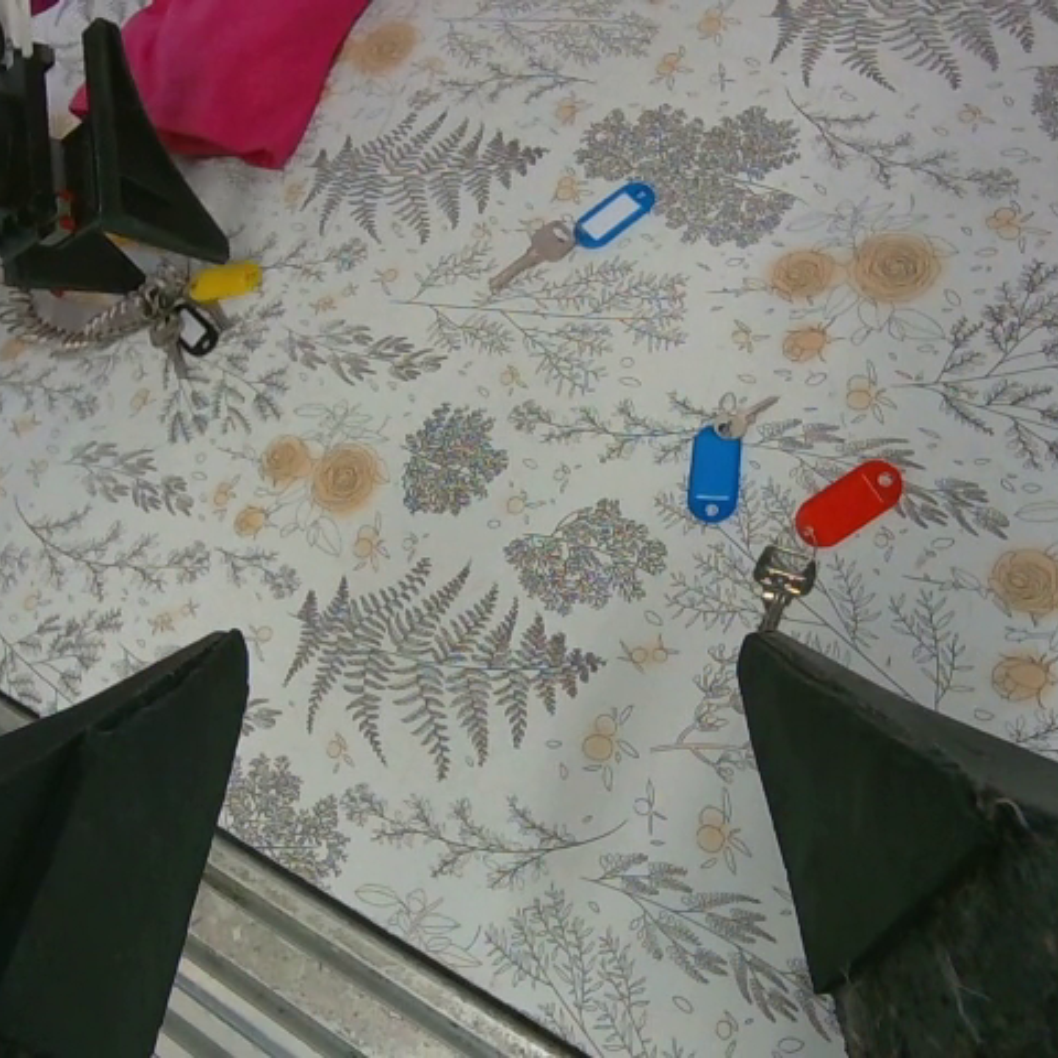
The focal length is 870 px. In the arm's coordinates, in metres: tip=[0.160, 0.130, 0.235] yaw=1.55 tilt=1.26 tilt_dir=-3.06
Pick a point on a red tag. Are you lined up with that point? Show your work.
Red tag: at (847, 505)
Going straight down, the gripper lands at: (675, 777)
Offset right in the image ≈ 0.081 m
Offset up in the image ≈ 0.109 m
Image right, in the arm's axes = (cos(yaw), sin(yaw)) = (cos(1.55), sin(1.55)) = (0.021, 1.000)
Image up, in the arm's axes = (-sin(yaw), cos(yaw)) = (-1.000, 0.021)
Move = offset right × image right + offset up × image up = 0.081 × (0.021, 1.000) + 0.109 × (-1.000, 0.021) = (-0.107, 0.083) m
New position = tip + move = (0.160, 0.130) + (-0.107, 0.083) = (0.053, 0.213) m
Distance to move = √((-0.107)² + 0.083²) = 0.135 m
Lined up (within 0.02 m)? 0.135 ≥ 0.02, so no
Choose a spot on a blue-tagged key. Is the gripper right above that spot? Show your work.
Blue-tagged key: at (611, 219)
Going straight down, the gripper lands at: (675, 777)
Offset right in the image ≈ -0.012 m
Offset up in the image ≈ 0.289 m
Image right, in the arm's axes = (cos(yaw), sin(yaw)) = (cos(1.55), sin(1.55)) = (0.021, 1.000)
Image up, in the arm's axes = (-sin(yaw), cos(yaw)) = (-1.000, 0.021)
Move = offset right × image right + offset up × image up = -0.012 × (0.021, 1.000) + 0.289 × (-1.000, 0.021) = (-0.289, -0.006) m
New position = tip + move = (0.160, 0.130) + (-0.289, -0.006) = (-0.129, 0.124) m
Distance to move = √((-0.289)² + (-0.006)²) = 0.289 m
Lined up (within 0.02 m)? 0.289 ≥ 0.02, so no
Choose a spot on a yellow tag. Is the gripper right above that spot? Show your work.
Yellow tag: at (230, 281)
Going straight down, the gripper lands at: (675, 777)
Offset right in the image ≈ -0.247 m
Offset up in the image ≈ 0.301 m
Image right, in the arm's axes = (cos(yaw), sin(yaw)) = (cos(1.55), sin(1.55)) = (0.021, 1.000)
Image up, in the arm's axes = (-sin(yaw), cos(yaw)) = (-1.000, 0.021)
Move = offset right × image right + offset up × image up = -0.247 × (0.021, 1.000) + 0.301 × (-1.000, 0.021) = (-0.306, -0.241) m
New position = tip + move = (0.160, 0.130) + (-0.306, -0.241) = (-0.146, -0.111) m
Distance to move = √((-0.306)² + (-0.241)²) = 0.390 m
Lined up (within 0.02 m)? 0.390 ≥ 0.02, so no
